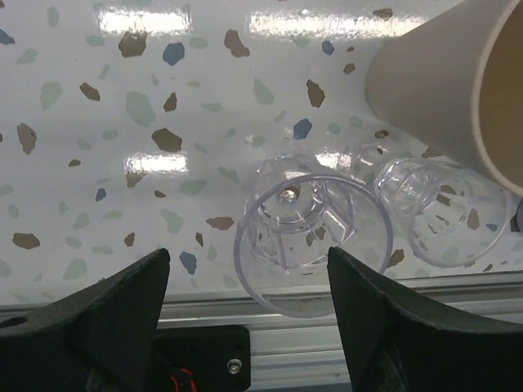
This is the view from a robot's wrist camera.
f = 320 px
(1) Is the taller beige cup seen at (445, 82) positioned less than 0.071 m from the arm's fingertips?
a. Yes b. No
Solution: b. No
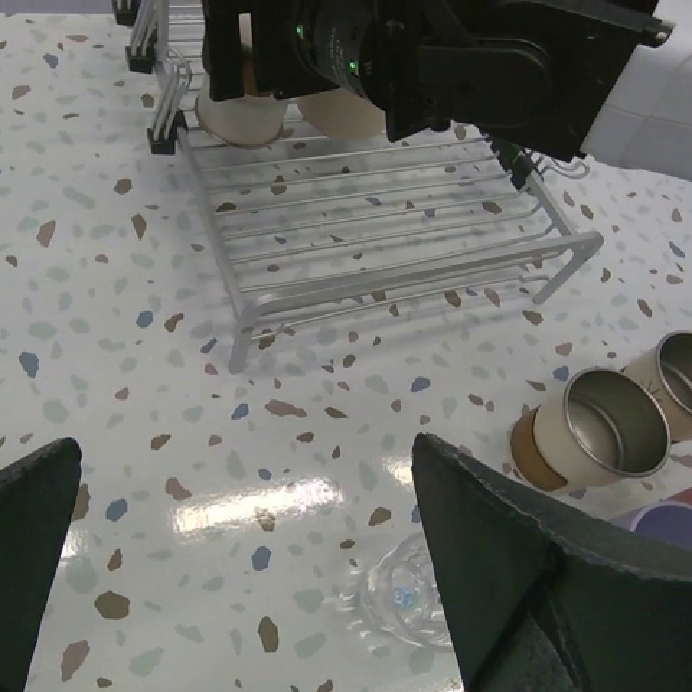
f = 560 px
(2) Is the small cup seen at (601, 433) positioned less than 0.6 m from the arm's fingertips?
a. No b. Yes
Solution: b. Yes
